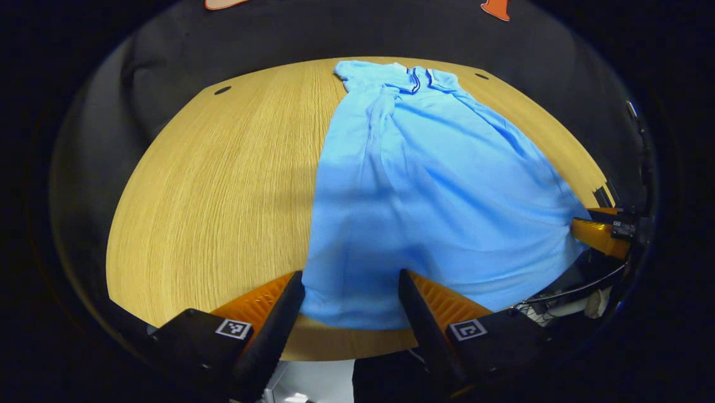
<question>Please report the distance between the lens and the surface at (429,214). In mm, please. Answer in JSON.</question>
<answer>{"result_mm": 170}</answer>
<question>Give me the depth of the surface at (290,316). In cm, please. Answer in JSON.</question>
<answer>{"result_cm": 10.3}</answer>
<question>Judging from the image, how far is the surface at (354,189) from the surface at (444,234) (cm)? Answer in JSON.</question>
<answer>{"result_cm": 9.4}</answer>
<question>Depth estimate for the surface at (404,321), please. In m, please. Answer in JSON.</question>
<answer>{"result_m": 0.123}</answer>
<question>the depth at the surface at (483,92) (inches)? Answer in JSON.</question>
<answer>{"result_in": 14.5}</answer>
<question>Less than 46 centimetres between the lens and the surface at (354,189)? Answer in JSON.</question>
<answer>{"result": true}</answer>
